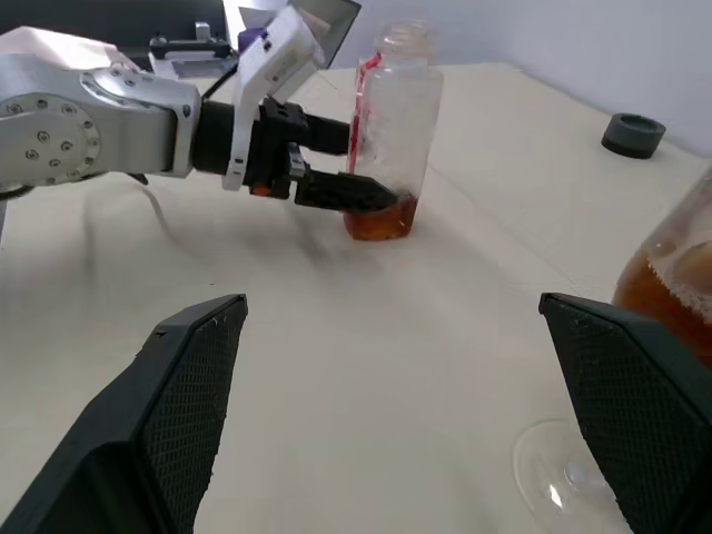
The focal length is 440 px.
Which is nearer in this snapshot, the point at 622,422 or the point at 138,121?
the point at 622,422

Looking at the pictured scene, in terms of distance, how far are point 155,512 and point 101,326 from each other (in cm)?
25.0

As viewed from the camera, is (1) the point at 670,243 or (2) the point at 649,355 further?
(1) the point at 670,243

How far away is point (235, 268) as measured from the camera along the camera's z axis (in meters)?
0.319

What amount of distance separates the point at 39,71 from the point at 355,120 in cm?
19.0

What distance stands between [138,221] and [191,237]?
2.04 inches

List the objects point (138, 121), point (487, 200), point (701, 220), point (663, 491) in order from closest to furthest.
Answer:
point (663, 491) < point (701, 220) < point (138, 121) < point (487, 200)

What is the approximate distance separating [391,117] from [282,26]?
0.090 metres

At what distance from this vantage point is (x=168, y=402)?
0.064m

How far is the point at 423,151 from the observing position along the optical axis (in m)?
0.325

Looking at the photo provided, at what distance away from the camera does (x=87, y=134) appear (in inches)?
9.84

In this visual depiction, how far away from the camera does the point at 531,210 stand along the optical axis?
42.5 centimetres

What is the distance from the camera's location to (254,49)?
10.57 inches

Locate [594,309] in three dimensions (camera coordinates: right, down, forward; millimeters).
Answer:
(48, 8, 85)

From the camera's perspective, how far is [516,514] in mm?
206

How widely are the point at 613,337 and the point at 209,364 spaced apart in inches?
2.84

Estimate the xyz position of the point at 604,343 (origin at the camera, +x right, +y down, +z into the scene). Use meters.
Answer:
(0.046, 0.014, 0.079)

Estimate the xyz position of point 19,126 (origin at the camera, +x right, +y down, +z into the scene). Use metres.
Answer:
(-0.177, -0.075, 0.232)

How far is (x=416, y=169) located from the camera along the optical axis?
1.095 feet

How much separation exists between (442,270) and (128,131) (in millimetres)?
235

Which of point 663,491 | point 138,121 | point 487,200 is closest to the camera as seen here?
point 663,491

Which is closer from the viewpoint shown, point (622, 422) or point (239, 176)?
point (622, 422)

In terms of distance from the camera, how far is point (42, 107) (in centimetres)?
23.3
